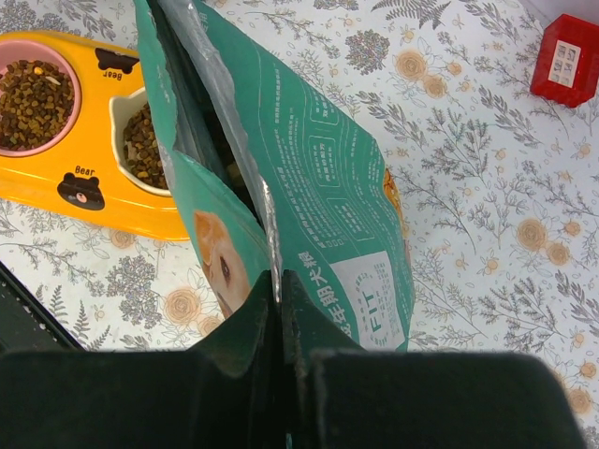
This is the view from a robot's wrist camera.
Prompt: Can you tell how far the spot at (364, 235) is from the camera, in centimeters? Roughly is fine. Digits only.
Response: 23

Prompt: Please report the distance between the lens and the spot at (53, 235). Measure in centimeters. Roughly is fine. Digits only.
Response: 45

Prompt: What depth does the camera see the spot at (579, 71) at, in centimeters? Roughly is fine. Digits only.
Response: 52

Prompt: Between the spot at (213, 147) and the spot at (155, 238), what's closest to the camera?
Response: spot at (213, 147)

